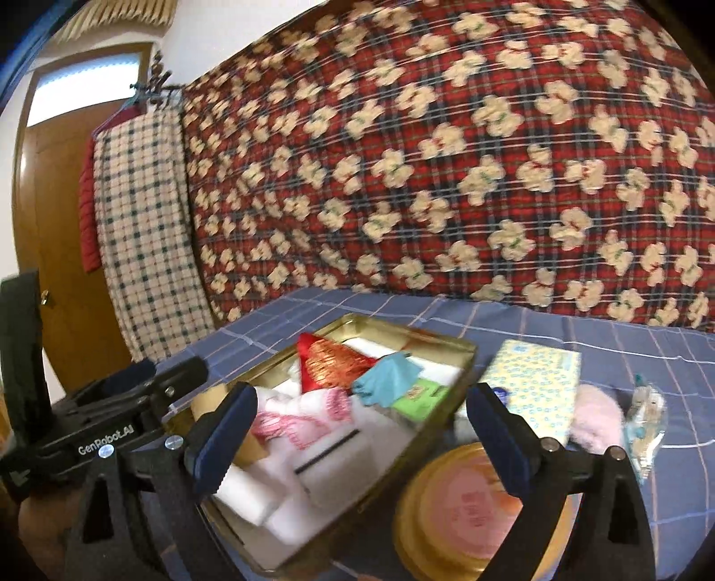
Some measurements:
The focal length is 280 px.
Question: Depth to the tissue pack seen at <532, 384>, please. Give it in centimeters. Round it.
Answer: 19 cm

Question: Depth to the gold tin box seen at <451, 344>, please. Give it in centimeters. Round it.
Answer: 29 cm

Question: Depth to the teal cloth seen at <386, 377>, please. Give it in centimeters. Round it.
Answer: 24 cm

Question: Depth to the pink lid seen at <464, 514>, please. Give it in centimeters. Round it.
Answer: 11 cm

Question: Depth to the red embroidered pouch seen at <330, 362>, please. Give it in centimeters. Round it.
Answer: 28 cm

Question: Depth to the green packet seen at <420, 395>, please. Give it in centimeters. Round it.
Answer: 24 cm

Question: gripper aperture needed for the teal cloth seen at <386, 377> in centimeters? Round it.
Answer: 4 cm

